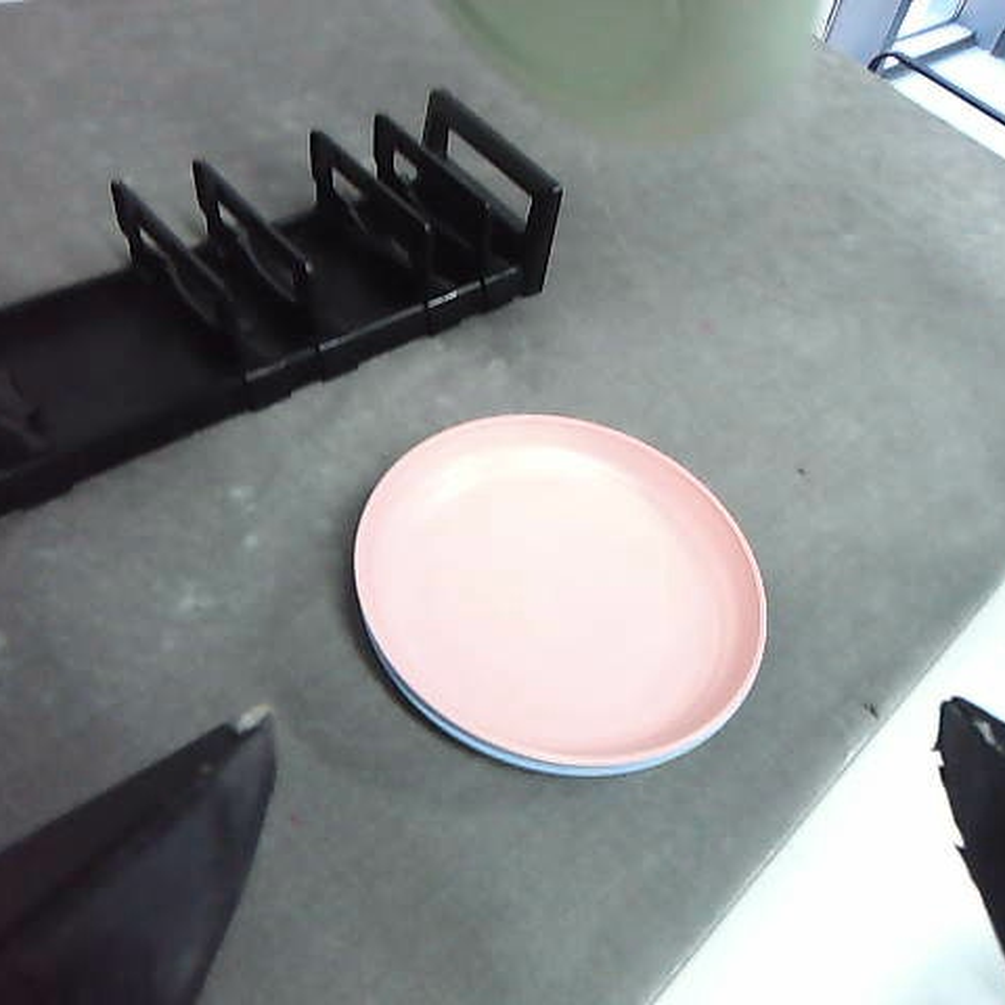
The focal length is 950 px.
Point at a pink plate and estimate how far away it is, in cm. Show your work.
Position in the image: (562, 595)
Endpoints: (358, 533), (761, 649)
Apparent size = sqrt((761 - 358)^2 + (649 - 533)^2) = 419 px
Real size ≈ 20.2 cm
Distance = focal length * real size / apparent size = 950 * 20.2 / 419 = 45.8 cm
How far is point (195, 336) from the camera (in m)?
0.532
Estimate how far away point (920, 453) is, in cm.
62.7
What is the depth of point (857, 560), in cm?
55.3
